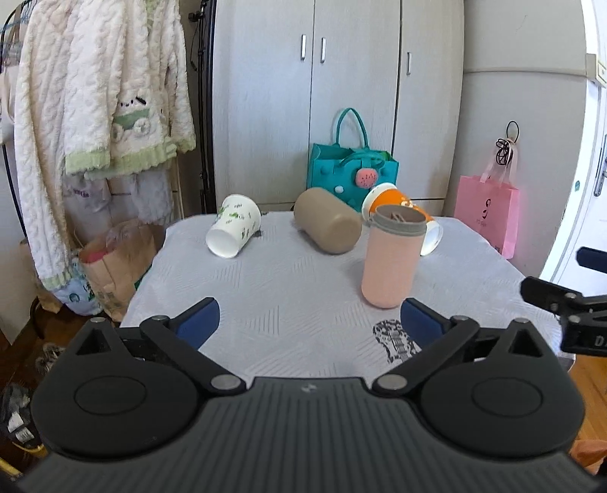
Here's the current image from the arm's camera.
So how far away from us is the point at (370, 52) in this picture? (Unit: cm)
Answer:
86.9 cm
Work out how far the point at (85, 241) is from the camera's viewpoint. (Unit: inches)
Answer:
42.2 in
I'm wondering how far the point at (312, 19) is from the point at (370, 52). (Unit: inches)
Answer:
9.8 in
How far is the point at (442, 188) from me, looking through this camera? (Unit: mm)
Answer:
1214 mm
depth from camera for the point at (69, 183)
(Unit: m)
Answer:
0.864 m
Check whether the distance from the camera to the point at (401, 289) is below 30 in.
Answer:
yes
